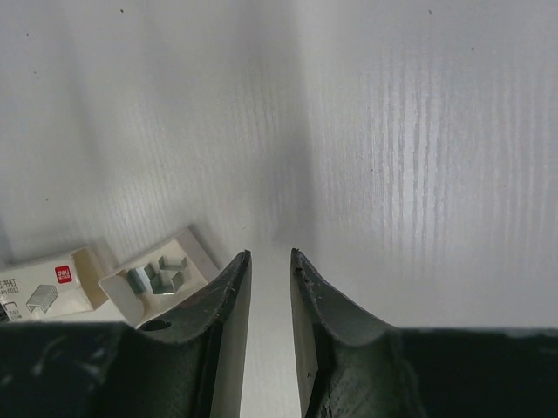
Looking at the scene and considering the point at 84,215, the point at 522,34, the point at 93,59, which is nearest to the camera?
the point at 522,34

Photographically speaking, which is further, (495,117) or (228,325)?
(495,117)

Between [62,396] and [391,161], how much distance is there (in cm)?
14.2

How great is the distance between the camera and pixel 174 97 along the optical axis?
151 millimetres

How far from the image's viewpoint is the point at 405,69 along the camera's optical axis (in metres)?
0.14

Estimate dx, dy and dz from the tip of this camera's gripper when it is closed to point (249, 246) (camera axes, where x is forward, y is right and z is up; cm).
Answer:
(1.9, -1.1, 0.3)

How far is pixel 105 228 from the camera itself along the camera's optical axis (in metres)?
0.18

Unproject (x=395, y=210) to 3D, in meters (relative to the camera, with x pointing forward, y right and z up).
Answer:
(0.154, 0.053, 0.001)

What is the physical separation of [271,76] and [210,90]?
0.090 ft

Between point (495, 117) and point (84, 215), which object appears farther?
point (84, 215)

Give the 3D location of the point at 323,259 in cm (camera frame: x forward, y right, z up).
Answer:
(16.6, 2.1, -2.3)

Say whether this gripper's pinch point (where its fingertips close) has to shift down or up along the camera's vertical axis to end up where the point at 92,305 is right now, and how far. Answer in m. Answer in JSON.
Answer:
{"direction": "down", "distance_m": 0.028}

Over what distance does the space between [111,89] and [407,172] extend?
138 mm

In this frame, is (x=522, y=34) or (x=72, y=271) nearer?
(x=522, y=34)

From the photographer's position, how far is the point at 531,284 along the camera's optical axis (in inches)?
6.16

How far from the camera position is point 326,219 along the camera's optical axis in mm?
159

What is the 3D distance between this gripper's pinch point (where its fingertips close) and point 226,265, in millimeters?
34

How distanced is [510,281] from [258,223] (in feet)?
0.40

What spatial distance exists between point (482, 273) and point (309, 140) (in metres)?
0.10

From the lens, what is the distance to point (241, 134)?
153mm

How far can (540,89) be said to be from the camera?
0.435 feet

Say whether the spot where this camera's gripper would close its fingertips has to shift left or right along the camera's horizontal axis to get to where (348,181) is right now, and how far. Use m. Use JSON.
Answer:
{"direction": "right", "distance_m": 0.035}

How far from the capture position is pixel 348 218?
158 mm

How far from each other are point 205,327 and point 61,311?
5.74 inches

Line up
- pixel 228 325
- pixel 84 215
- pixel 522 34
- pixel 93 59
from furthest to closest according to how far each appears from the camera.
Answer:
pixel 84 215
pixel 93 59
pixel 522 34
pixel 228 325

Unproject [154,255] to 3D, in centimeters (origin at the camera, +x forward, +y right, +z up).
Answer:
(17.7, -6.4, -2.3)

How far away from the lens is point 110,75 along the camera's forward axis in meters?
0.15
